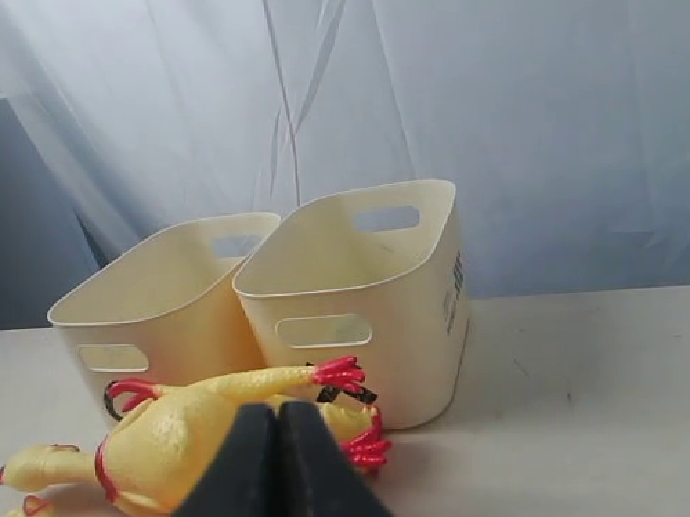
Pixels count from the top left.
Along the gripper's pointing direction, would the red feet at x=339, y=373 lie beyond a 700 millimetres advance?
No.
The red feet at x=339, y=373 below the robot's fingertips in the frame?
No.
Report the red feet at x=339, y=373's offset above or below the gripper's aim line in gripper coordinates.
Down by 5.9 inches.
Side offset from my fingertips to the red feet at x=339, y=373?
Right by 1.7 inches.
